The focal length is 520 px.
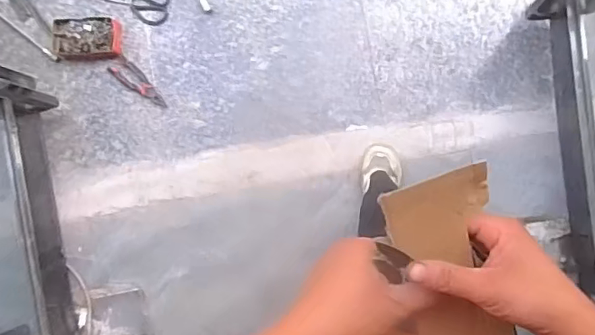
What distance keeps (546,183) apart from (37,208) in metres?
1.323

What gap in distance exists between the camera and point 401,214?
1.223ft

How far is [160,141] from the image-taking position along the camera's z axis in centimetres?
147.9

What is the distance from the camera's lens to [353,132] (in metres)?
1.418

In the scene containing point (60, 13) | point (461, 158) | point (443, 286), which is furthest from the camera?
point (60, 13)

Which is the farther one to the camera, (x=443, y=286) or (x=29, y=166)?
(x=29, y=166)

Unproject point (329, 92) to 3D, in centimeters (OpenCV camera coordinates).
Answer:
(9.2, -20.7, 144.1)

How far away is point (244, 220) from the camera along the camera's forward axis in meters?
1.447

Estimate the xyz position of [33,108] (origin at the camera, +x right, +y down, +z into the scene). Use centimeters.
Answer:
(-67.4, -15.2, 139.9)

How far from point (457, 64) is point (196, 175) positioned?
2.566ft

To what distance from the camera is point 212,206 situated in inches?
57.07

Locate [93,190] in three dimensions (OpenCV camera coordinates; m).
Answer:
(-0.557, 0.064, 1.485)

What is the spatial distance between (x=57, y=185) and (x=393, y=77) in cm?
96.6

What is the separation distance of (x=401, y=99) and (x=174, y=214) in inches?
27.42

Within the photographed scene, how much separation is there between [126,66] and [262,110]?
1.310 feet

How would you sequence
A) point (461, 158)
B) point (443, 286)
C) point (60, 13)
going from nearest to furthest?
point (443, 286) < point (461, 158) < point (60, 13)

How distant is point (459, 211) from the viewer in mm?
382

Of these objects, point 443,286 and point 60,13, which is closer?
point 443,286

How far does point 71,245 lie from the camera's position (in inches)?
57.00

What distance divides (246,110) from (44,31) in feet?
2.005

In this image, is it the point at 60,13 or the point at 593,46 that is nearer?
the point at 593,46

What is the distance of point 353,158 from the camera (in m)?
1.406

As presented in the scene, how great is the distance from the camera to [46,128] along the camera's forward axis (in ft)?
4.954
